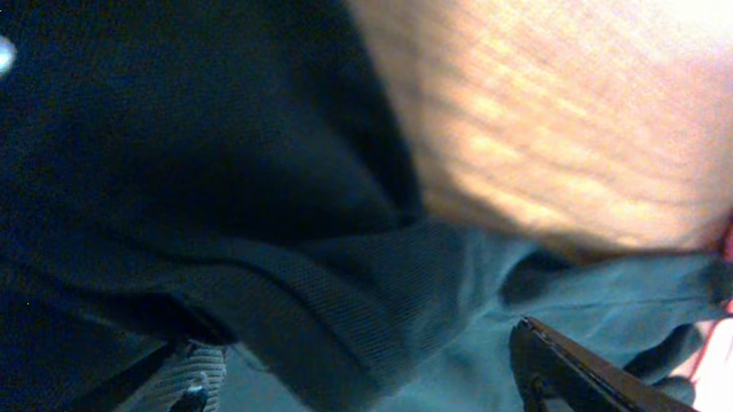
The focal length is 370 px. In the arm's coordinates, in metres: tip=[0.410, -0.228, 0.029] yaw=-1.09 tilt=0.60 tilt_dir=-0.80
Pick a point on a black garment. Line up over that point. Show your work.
Black garment: pixel (218, 223)
Going straight down, the gripper lands at: (306, 279)
Gap right in the picture ≈ -0.026 m
Gap up in the picture ≈ 0.025 m
Picture right, in the arm's axes = (cos(yaw), sin(yaw)) = (cos(-1.09), sin(-1.09)) = (0.462, -0.887)
Picture up, in the arm's axes = (-sin(yaw), cos(yaw)) = (0.887, 0.462)
Move = gap right · picture right + gap up · picture up = -0.026 · (0.462, -0.887) + 0.025 · (0.887, 0.462) = (0.010, 0.035) m
Target = tip + move = (0.410, -0.228) + (0.010, 0.035) = (0.420, -0.193) m
Length of the move = √(0.010² + 0.035²) = 0.036 m
Already lined up (within 0.02 m)? 0.036 ≥ 0.02, so no
